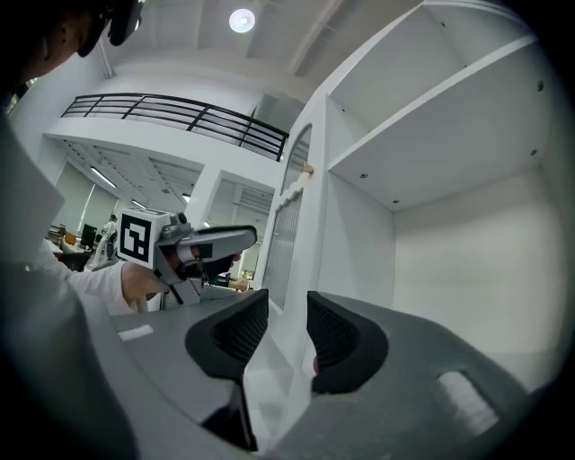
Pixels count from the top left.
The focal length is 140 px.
What is the distance between the camera and the spot at pixel <238, 187> in millimeters? Number only.
1994

What is the distance between the camera and the spot at pixel <271, 132> in millimeters? Number only.
2152

What is the distance between the camera and the spot at pixel <275, 310> in millimeters? Number only.
240

What is the distance between the camera and the spot at pixel <287, 305> in millimeters? Number only.
203

What is the distance between the camera and the spot at pixel <208, 234> in millimeters? Number only.
174

What is the distance between the camera and the spot at pixel <325, 150> in millimeters? Number only.
236

Please report the distance between the lens and the spot at pixel <321, 207>. I need it in millimeters. Number only.
202

